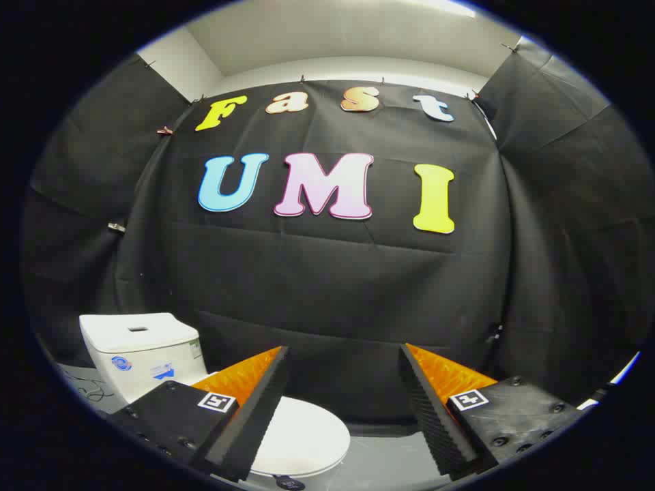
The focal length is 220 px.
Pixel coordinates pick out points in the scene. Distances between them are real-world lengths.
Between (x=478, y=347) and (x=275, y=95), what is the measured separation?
5.976ft

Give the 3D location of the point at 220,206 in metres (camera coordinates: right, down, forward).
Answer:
(-0.478, -0.203, 0.906)

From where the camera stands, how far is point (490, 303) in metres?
0.654

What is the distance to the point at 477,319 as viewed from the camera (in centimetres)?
64.9

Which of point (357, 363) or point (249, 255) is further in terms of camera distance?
point (249, 255)

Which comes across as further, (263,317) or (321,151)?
(321,151)

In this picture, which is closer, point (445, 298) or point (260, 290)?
point (445, 298)

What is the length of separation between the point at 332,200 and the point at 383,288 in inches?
16.37

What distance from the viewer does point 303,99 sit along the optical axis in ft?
3.320

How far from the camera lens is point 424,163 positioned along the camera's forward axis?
2.689 feet

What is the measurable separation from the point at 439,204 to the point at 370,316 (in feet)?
1.803

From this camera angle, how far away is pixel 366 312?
28.45 inches

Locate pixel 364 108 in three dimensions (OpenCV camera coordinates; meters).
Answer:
(0.168, -0.821, 0.940)

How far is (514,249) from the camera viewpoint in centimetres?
66.4

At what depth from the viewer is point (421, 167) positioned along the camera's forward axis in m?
0.814

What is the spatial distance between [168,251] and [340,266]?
84.5 cm

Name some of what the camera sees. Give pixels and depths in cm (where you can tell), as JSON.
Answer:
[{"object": "white cistern", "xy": [140, 351]}, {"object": "black cloth wall", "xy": [341, 286], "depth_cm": 75.6}, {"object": "closed toilet lid", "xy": [303, 436]}]

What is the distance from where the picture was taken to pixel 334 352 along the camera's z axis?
0.704m
